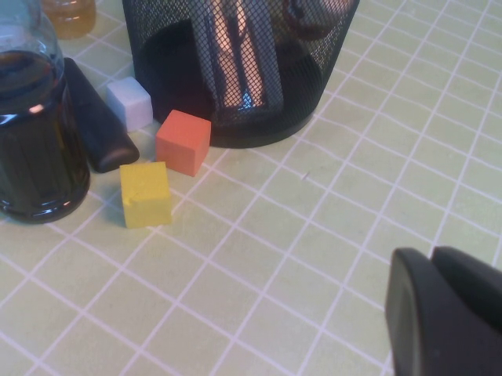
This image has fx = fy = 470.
(1) If the camera moved only as far as the dark bottle at pixel (x=44, y=170) is away, would it still fall short of the small brown-banded bottle at pixel (x=72, y=17)?
Solution: yes
(2) If the small brown-banded bottle at pixel (x=72, y=17) were dragged vertically to the bottom of the photo, would the bottom-right quarter contain it?
Solution: no
(3) Which way does the white cube at pixel (x=129, y=101) slide in the picture if it's pulled toward the dark bottle at pixel (x=44, y=170), right or left?
Solution: left
(4) Which side should I shove the white cube at pixel (x=129, y=101) from, right or left, so it slides out of the frame across the closer side edge?
Solution: right
(5) Starting at the camera, which would the arm touch after the shorter straight move, the dark bottle at pixel (x=44, y=170) or the small brown-banded bottle at pixel (x=72, y=17)?
Solution: the dark bottle
